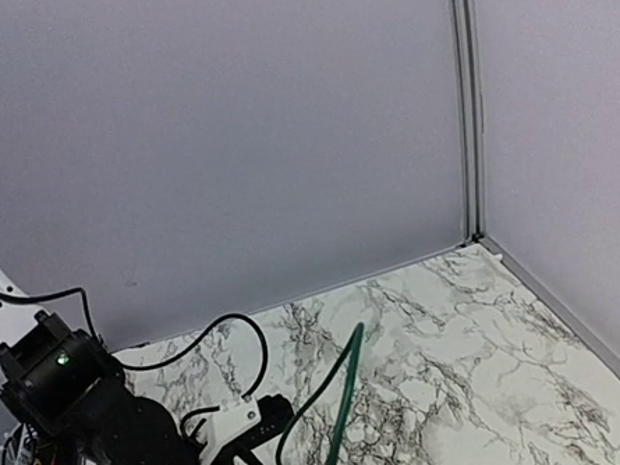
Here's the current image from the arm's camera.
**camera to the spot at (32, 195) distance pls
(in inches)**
Maybe 26.3 inches.

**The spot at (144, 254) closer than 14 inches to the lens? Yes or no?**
No

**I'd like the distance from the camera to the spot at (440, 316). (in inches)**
27.2 inches from the camera.

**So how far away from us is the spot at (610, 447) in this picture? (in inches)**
It's 17.0 inches away.

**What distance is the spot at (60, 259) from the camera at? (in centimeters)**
Roughly 72.4 centimeters.

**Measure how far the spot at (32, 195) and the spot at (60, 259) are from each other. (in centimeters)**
Looks like 11.9 centimeters.

